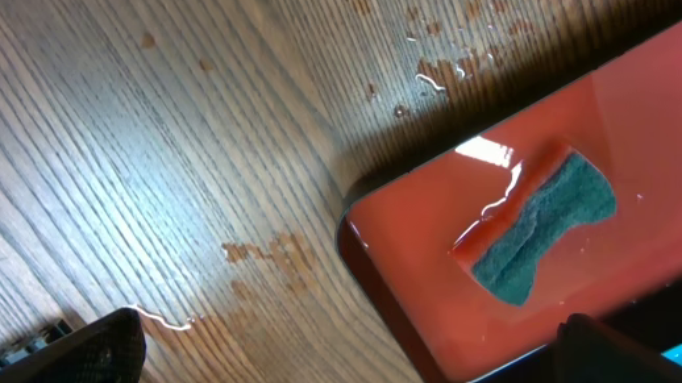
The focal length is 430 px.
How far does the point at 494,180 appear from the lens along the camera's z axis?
0.252 meters

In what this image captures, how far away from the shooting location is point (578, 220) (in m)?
0.237

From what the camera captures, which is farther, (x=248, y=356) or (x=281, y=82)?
(x=248, y=356)

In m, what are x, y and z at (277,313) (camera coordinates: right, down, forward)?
(-0.041, 0.079, 0.280)

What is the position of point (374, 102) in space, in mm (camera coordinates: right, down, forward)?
(19, -50, 236)

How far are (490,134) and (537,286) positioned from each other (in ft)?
0.367

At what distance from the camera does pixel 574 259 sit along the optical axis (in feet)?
0.902

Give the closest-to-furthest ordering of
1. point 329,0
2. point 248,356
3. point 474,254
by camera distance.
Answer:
point 329,0 < point 474,254 < point 248,356

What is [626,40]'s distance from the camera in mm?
229

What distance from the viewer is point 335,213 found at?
25.8 cm

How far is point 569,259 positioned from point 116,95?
288 mm

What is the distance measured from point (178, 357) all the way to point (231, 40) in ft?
0.675

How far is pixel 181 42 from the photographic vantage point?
8.64 inches

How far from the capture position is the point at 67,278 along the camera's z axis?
10.28 inches

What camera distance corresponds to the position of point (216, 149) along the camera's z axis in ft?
0.787

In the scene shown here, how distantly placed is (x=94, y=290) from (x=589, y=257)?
0.314 metres

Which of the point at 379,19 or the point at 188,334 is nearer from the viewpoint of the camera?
the point at 379,19

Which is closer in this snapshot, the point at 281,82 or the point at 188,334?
the point at 281,82

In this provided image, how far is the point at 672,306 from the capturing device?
27.6 centimetres

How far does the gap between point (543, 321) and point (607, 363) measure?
240 mm

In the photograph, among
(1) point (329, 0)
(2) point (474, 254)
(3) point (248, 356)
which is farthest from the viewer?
(3) point (248, 356)

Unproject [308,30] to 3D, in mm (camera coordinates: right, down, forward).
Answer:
(-17, -84, 221)

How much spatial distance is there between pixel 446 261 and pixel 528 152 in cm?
8.3
